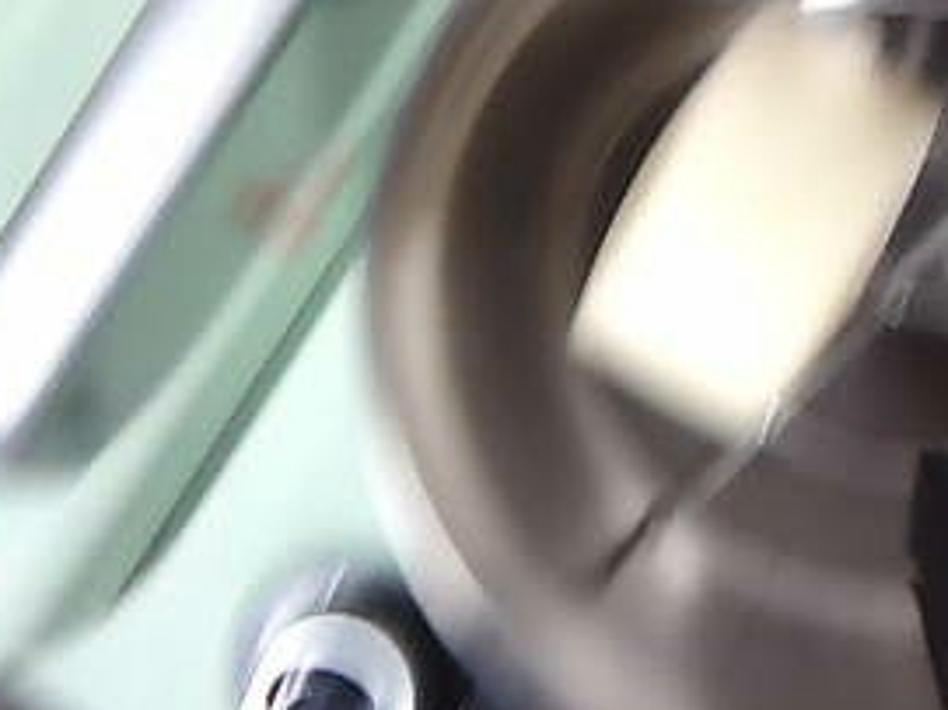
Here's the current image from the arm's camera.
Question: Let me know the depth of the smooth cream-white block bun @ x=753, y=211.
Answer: about 23.1 centimetres

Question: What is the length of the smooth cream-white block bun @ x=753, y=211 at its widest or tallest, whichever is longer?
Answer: about 6.5 centimetres

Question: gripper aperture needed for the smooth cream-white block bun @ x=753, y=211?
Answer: about 3.6 centimetres

